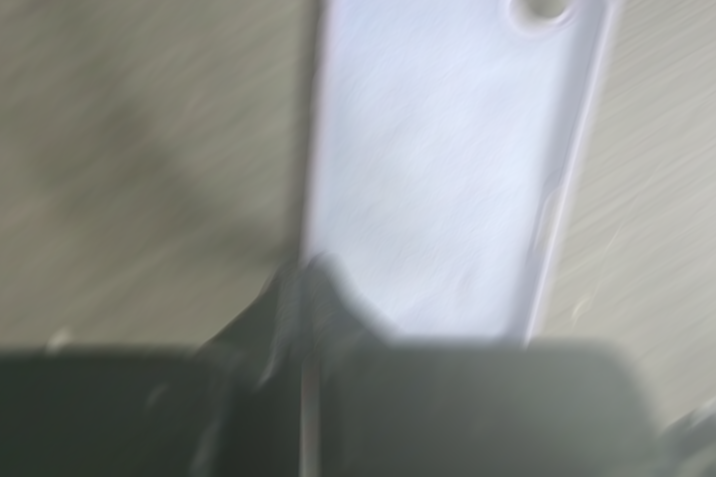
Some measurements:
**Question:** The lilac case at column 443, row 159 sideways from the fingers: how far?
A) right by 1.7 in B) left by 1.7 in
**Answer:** A) right by 1.7 in

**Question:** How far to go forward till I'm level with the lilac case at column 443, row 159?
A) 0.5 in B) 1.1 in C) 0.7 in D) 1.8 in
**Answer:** B) 1.1 in

